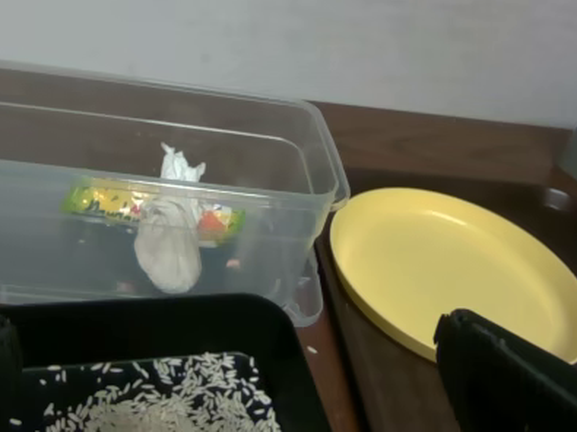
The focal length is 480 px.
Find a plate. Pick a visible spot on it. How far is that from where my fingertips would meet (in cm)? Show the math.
Where the fingertips would meet: at (220, 338), depth ~ 9.5 cm
Plate: at (434, 257), depth ~ 37.6 cm
Forward = object depth - fingertip depth = 37.6 - 9.5 = 28.1 cm
Right of the fingertips ~ 16.8 cm
Down from the fingertips ~ 3.6 cm
Distance = sqrt(forward**2 + right**2 + down**2) = sqrt(28.1**2 + 16.8**2 + 3.6**2) = 32.9 cm
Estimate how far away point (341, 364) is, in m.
0.286
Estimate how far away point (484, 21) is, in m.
0.583
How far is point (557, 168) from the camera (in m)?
0.559
